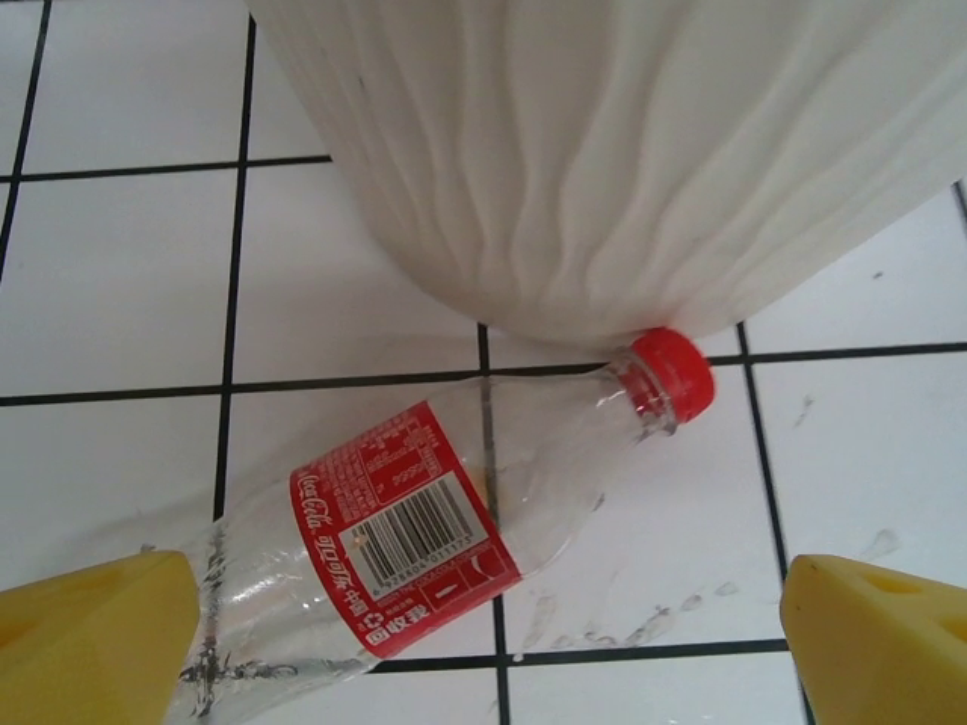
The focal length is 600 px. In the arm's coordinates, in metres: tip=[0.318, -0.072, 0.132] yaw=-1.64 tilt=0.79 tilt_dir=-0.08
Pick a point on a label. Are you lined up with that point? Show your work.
Label: pixel (408, 552)
Where the gripper would land if lowered straight down: (485, 576)
Gap right in the image ≈ -0.019 m
Gap up in the image ≈ 0.006 m
Image right, in the arm's axes = (cos(yaw), sin(yaw)) = (cos(-1.64), sin(-1.64)) = (-0.069, -0.998)
Image up, in the arm's axes = (-sin(yaw), cos(yaw)) = (0.998, -0.069)
Move = gap right × image right + gap up × image up = -0.019 × (-0.069, -0.998) + 0.006 × (0.998, -0.069) = (0.007, 0.019) m
Goal = tip + move = (0.318, -0.072) + (0.007, 0.019) = (0.325, -0.053) m
Length of the move = √(0.007² + 0.019²) = 0.02025 m
Lined up (within 0.02 m)? 0.02025 ≥ 0.02, so no
